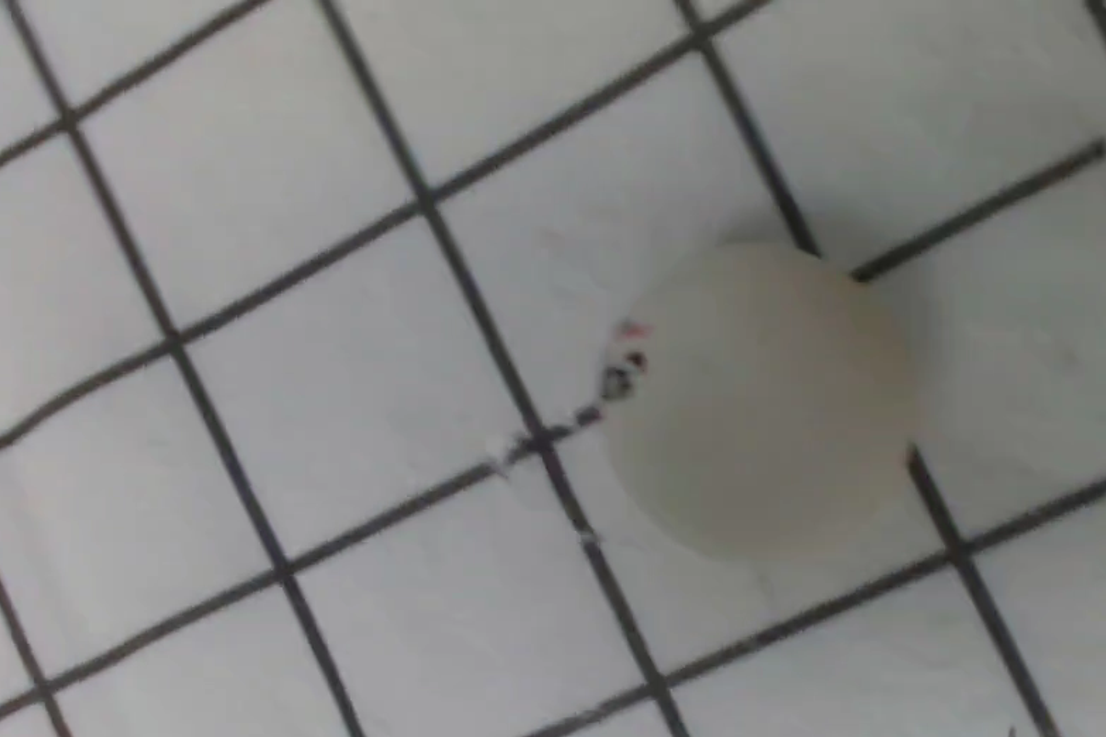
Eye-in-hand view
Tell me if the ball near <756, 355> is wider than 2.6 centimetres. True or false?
True
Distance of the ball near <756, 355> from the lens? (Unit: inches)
5.7 inches
